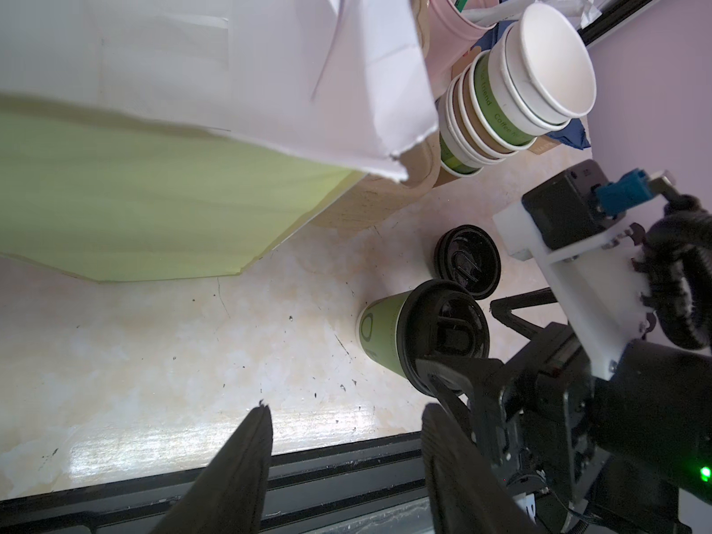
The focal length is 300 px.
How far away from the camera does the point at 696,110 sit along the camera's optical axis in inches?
22.19

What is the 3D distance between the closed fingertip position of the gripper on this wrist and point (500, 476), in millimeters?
123

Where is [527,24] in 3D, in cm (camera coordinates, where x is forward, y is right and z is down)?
(22.0, 12.6, -16.8)

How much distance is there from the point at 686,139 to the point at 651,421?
27.87 inches

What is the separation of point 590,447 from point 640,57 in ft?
2.74

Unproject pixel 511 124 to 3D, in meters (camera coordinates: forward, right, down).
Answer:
(0.247, 0.127, -0.109)

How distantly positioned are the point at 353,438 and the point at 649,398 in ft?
0.83

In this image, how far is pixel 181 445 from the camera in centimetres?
25.1

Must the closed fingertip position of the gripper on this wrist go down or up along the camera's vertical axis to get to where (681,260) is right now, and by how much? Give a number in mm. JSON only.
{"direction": "up", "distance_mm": 50}

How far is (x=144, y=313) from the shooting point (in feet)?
0.81

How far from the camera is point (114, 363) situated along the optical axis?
0.773 ft

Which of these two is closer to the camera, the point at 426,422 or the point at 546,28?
the point at 426,422

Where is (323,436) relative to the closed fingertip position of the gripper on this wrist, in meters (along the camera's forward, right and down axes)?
(0.212, -0.030, 0.114)

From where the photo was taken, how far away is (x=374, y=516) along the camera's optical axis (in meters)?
0.32

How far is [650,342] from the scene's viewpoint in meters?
0.15

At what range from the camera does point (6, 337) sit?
208mm

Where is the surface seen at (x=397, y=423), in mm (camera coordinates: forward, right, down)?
(350, 46, 167)

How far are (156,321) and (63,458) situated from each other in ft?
0.35

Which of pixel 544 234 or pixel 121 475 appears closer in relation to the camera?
pixel 544 234

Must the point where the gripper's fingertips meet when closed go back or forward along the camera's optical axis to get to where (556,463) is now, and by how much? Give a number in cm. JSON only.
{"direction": "forward", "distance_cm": 5.9}

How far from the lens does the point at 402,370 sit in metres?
0.25

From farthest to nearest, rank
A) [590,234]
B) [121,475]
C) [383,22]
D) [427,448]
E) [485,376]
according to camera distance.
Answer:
[121,475] → [485,376] → [590,234] → [427,448] → [383,22]

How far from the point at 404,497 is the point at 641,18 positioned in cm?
95.7

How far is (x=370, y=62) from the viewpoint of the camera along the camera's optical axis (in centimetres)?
6.1

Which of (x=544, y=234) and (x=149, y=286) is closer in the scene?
(x=544, y=234)

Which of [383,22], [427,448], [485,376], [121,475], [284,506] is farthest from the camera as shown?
[284,506]

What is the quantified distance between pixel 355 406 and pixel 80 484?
9.19 inches
